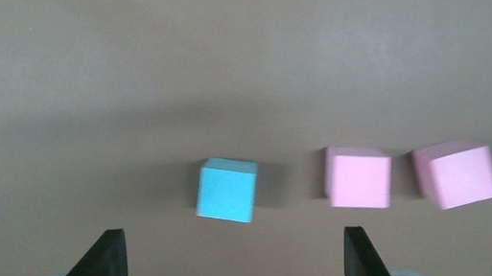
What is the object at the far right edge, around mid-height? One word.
Cube
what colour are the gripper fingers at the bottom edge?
Black
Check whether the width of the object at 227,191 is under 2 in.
no
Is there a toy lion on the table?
No, there's no toy lion in view.
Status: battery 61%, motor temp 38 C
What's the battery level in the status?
The battery is at 61%.
